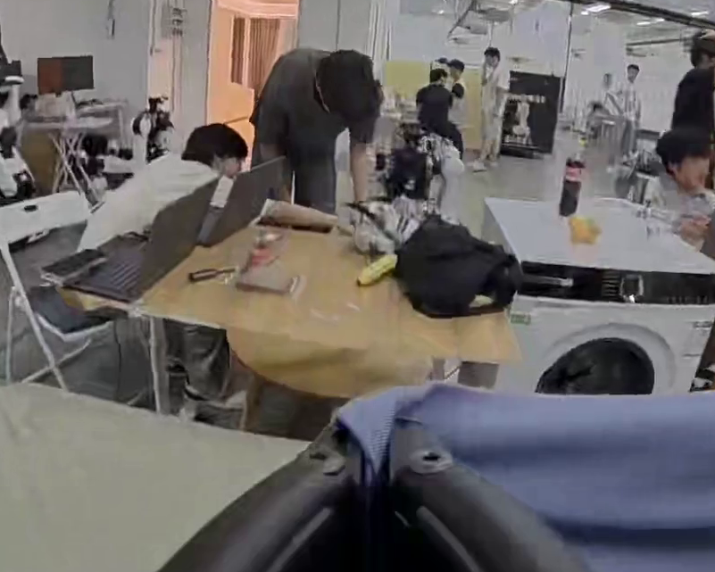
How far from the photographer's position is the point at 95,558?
60.9 cm

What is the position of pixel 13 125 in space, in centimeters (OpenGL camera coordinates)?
(-232.0, 98.4, -278.7)

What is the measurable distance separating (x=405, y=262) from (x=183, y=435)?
2.015ft

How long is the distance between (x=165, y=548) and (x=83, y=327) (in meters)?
0.95

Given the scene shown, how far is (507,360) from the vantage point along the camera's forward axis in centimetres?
95.2

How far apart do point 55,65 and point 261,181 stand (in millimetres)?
4032

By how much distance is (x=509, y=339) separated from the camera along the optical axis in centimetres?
101.5

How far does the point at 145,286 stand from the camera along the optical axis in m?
1.01

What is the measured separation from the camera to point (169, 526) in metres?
0.70

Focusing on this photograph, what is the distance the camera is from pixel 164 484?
30.62 inches

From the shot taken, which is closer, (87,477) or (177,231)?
(87,477)

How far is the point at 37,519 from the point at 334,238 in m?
1.01

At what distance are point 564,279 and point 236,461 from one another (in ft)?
2.67

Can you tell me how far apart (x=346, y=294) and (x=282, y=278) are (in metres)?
0.15

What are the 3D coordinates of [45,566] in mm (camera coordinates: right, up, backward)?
(-432, -413, -570)

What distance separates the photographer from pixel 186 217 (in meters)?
1.05

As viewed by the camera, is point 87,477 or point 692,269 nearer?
point 87,477

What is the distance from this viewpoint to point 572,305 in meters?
1.15

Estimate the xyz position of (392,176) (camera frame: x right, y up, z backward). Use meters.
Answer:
(0.165, 0.516, -2.353)

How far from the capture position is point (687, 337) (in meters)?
1.16
